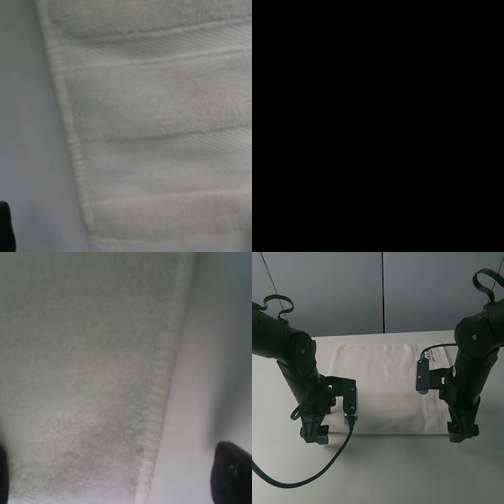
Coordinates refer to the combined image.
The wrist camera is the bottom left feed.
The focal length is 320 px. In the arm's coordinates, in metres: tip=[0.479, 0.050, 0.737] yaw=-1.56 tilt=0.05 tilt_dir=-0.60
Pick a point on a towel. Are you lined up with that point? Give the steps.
Towel: at (57, 357)
Spot straight below the gripper: (105, 457)
Offset right in the image ~ -0.017 m
Offset up in the image ~ 0.041 m
Image right, in the arm's axes = (cos(yaw), sin(yaw)) = (cos(-1.56), sin(-1.56)) = (0.011, -1.000)
Image up, in the arm's axes = (-sin(yaw), cos(yaw)) = (1.000, 0.011)
Move = offset right * image right + offset up * image up = -0.017 * (0.011, -1.000) + 0.041 * (1.000, 0.011) = (0.041, 0.017) m
Target = tip + move = (0.479, 0.050) + (0.041, 0.017) = (0.520, 0.067) m
Length of the move = sqrt(0.041**2 + 0.017**2) = 0.044 m
Lined up (within 0.02 m)? 0.044 >= 0.02, so no
